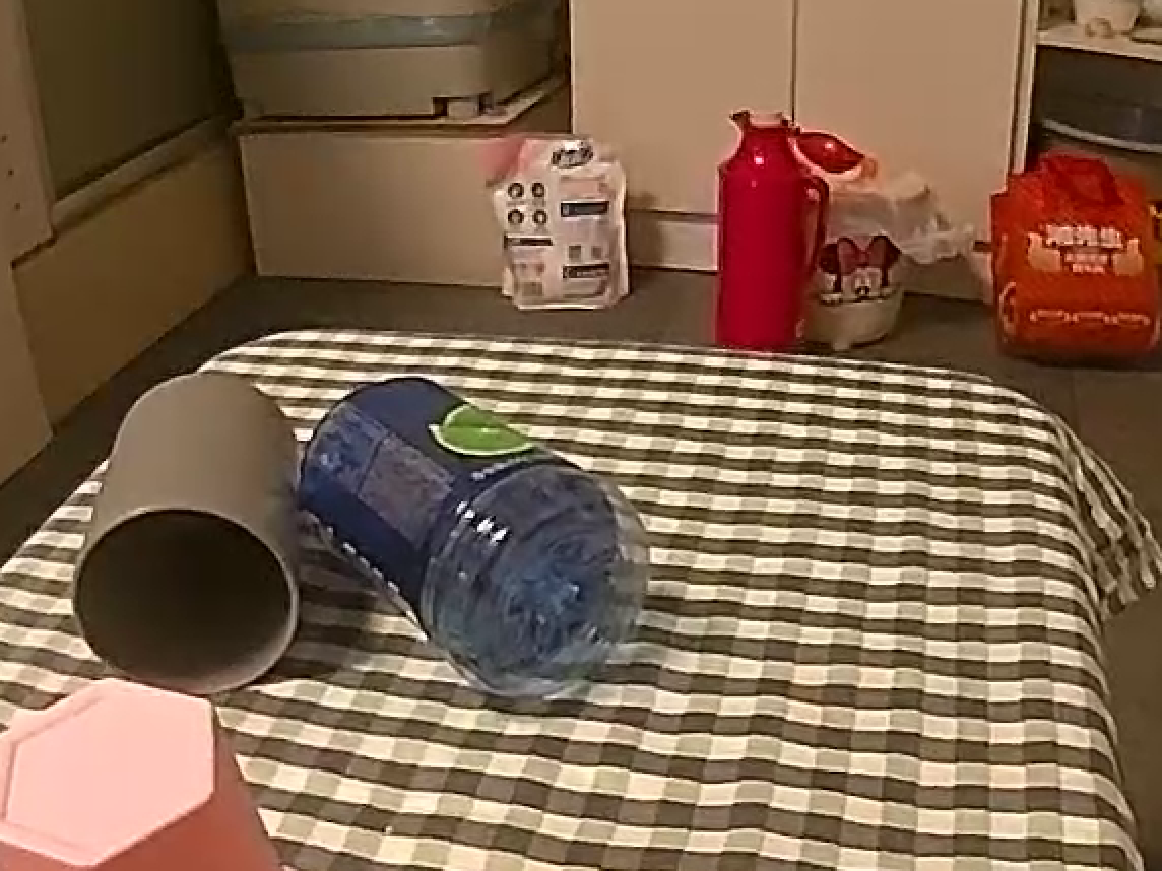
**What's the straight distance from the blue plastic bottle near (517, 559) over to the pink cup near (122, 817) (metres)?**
0.161 m.

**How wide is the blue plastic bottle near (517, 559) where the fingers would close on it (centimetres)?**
6.1 cm.

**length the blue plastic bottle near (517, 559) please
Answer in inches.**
4.8 in.

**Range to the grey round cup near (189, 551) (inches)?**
16.8 in.

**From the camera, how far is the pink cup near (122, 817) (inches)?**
8.3 in.

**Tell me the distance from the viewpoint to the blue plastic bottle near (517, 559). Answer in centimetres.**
35.3 cm.

